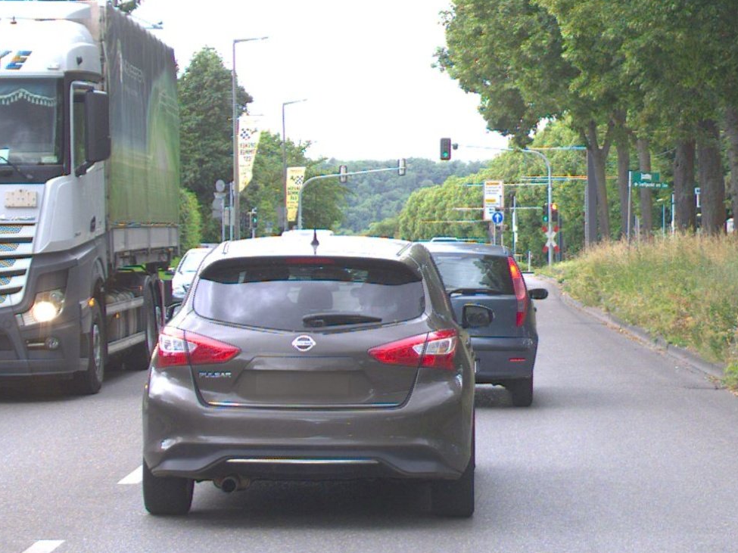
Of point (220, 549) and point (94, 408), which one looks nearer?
point (220, 549)

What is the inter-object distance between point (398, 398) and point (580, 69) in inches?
1822

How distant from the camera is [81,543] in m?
12.9

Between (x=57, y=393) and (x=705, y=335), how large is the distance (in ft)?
39.3

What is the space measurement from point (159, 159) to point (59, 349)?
432cm

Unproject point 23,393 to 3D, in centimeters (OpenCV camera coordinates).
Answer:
(-343, 115, 2595)

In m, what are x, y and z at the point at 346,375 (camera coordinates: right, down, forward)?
(-0.11, 0.50, 13.11)

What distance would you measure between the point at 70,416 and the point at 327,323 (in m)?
9.52

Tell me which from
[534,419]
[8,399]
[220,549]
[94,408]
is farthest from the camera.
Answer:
[8,399]

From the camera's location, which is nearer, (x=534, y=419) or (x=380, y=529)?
(x=380, y=529)

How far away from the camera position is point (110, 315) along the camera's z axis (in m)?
25.3

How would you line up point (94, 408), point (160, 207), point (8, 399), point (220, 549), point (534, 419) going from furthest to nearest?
point (160, 207), point (8, 399), point (94, 408), point (534, 419), point (220, 549)

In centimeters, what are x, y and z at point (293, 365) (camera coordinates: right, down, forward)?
(-38, 45, 1312)

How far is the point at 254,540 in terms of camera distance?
12.9 metres

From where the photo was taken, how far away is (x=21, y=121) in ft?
86.9

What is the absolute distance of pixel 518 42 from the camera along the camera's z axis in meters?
60.0

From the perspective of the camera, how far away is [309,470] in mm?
13017

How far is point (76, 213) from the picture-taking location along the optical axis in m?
25.1

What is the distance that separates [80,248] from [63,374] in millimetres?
1461

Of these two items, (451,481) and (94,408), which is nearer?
(451,481)

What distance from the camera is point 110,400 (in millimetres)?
24315

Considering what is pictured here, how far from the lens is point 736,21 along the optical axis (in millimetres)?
41205

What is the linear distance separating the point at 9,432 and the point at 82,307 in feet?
17.5
